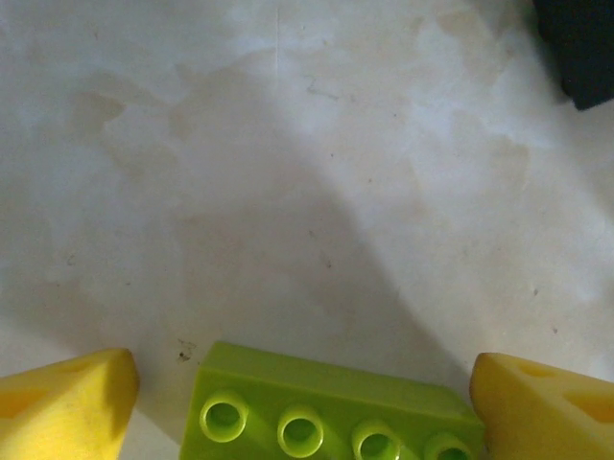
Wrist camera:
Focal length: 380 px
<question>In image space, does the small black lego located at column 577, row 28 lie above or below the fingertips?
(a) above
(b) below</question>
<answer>(a) above</answer>
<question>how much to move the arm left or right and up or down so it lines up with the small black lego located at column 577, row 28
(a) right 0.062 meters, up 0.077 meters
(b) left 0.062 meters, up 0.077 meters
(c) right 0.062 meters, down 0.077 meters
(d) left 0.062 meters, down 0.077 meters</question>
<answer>(a) right 0.062 meters, up 0.077 meters</answer>
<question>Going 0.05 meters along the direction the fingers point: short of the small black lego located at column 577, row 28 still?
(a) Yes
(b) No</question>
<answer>(b) No</answer>
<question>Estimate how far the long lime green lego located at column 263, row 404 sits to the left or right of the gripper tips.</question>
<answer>Left 0.008 meters.</answer>
